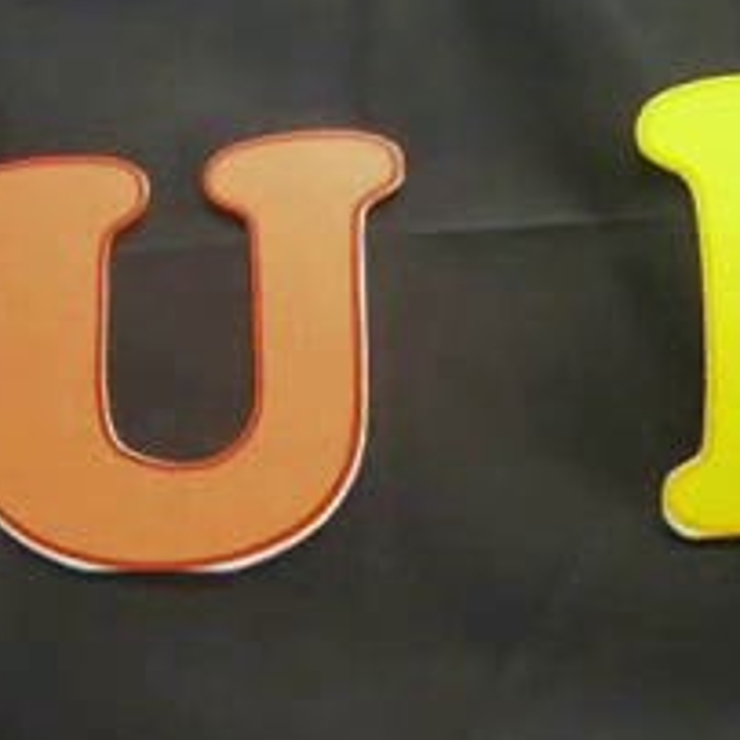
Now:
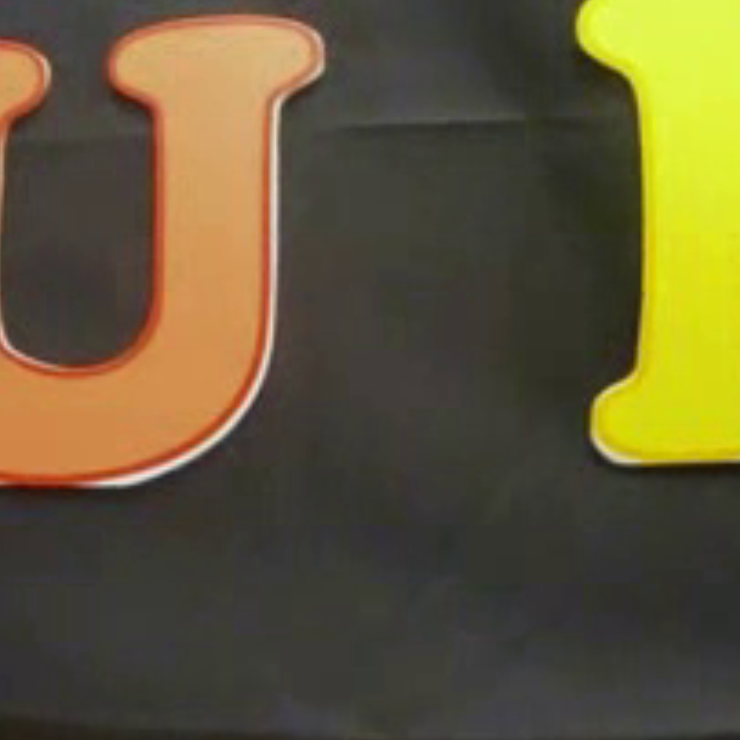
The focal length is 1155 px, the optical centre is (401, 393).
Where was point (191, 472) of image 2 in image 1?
[292, 556]
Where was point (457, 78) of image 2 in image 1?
[527, 183]
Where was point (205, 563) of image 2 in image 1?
[307, 639]
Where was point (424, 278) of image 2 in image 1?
[504, 369]
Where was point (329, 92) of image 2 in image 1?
[410, 201]
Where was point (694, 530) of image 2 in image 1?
out of view
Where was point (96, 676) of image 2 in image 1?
out of view
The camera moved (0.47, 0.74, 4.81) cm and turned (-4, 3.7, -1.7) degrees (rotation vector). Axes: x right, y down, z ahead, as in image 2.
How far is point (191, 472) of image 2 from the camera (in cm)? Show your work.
In image 1: (292, 556)
Lens distortion: too large to triangulate
Depth ~ 58.1 cm
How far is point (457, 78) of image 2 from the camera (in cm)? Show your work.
In image 1: (527, 183)
Lens distortion: too large to triangulate
Depth ~ 55.7 cm
